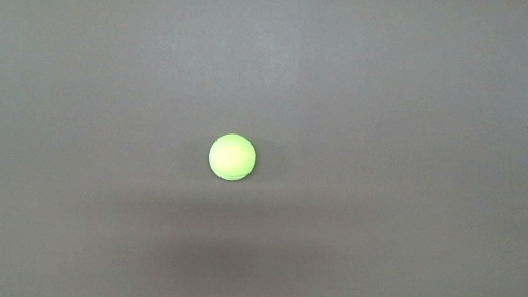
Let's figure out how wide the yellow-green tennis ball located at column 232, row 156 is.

64 mm

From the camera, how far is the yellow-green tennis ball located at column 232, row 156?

559 mm

